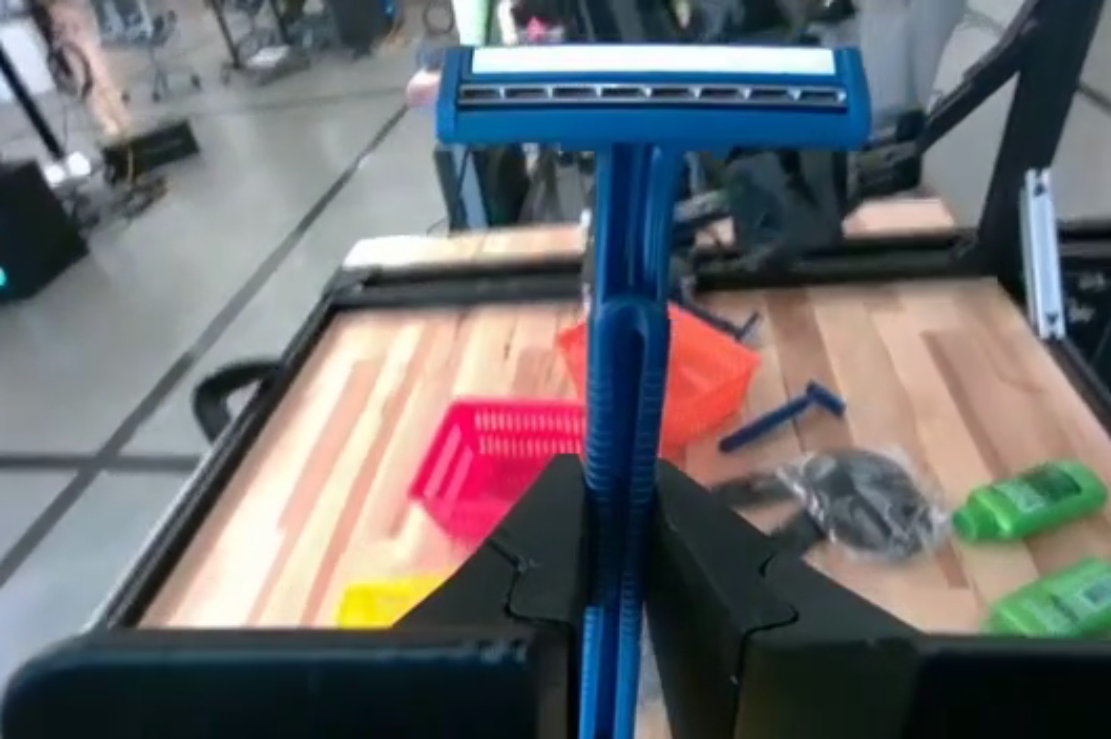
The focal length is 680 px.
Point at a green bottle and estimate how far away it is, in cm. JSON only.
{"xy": [1017, 507], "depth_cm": 45.4}
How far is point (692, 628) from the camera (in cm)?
7.6
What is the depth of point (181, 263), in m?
3.125
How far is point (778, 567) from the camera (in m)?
0.070
